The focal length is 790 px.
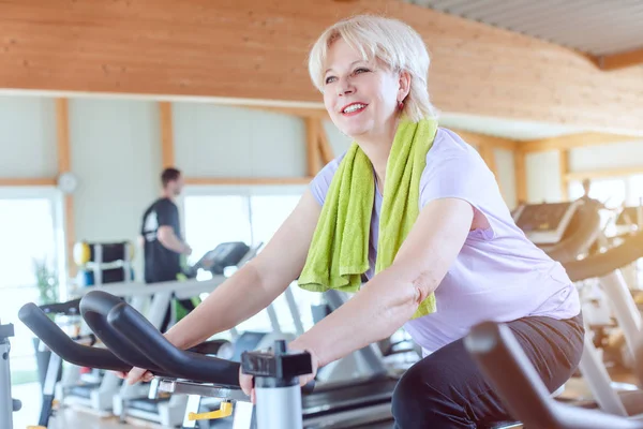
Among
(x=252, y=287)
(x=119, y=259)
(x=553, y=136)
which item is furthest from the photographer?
(x=553, y=136)

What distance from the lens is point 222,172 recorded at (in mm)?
10219

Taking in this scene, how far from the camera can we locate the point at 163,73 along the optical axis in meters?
5.23

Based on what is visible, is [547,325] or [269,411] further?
[547,325]

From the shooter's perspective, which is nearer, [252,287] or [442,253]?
[442,253]

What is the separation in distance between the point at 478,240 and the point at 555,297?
0.66 feet

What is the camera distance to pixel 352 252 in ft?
4.71

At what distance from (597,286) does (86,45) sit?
3925 millimetres

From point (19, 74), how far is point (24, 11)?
373 mm

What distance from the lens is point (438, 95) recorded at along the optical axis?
6.69m

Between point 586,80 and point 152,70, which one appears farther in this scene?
point 586,80

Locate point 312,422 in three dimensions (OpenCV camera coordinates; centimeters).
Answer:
(-4, 102, 389)

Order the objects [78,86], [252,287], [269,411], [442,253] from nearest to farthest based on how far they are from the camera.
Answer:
1. [269,411]
2. [442,253]
3. [252,287]
4. [78,86]

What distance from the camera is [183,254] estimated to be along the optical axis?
602cm

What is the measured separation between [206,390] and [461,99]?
6.06 meters

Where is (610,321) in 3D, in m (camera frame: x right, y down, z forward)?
(1.99, 0.73, 5.46)

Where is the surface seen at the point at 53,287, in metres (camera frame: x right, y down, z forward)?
(-2.74, 0.75, 8.09)

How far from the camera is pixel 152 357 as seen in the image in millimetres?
927

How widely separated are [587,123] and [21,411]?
5.95 meters

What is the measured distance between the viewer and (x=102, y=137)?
9273mm

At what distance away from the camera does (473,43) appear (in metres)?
7.04

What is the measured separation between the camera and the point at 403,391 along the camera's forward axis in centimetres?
123

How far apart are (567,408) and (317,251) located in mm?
795
